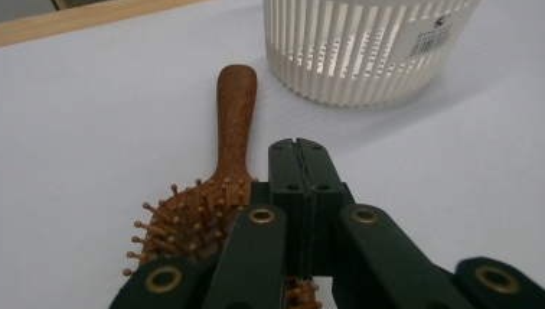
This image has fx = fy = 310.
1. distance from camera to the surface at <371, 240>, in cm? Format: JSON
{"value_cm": 6.5}
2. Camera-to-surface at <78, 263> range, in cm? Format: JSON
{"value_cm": 16.3}
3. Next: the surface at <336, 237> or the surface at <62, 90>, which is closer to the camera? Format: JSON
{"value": "surface at <336, 237>"}
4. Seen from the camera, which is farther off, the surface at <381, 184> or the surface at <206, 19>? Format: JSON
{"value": "surface at <206, 19>"}
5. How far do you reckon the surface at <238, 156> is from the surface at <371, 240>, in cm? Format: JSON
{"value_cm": 13.4}
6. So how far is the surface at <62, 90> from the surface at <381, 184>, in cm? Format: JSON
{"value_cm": 25.1}
